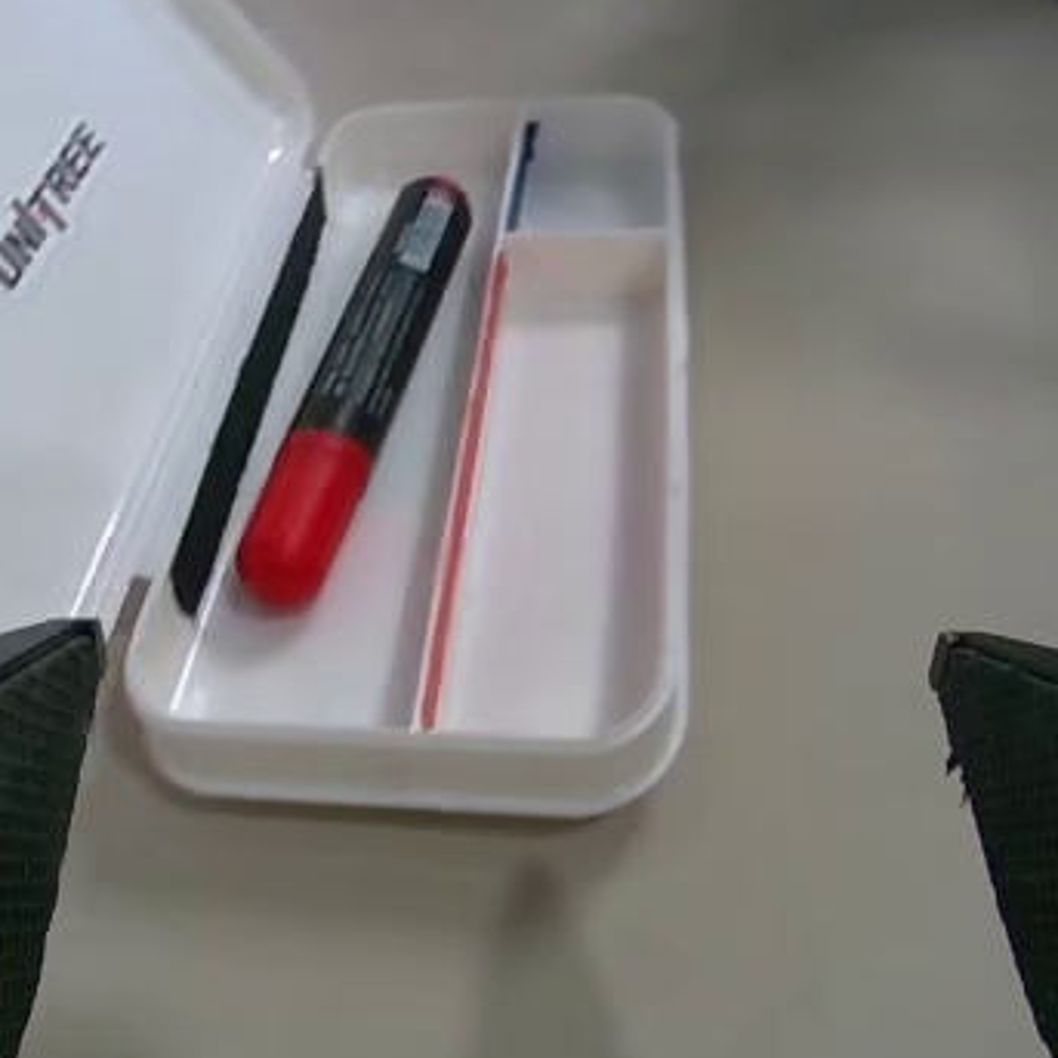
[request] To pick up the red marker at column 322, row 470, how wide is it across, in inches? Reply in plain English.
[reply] The red marker at column 322, row 470 is approximately 0.7in in width.
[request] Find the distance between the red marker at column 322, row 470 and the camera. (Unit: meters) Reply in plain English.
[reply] From the viewpoint of this photo, the red marker at column 322, row 470 is 0.216m away.
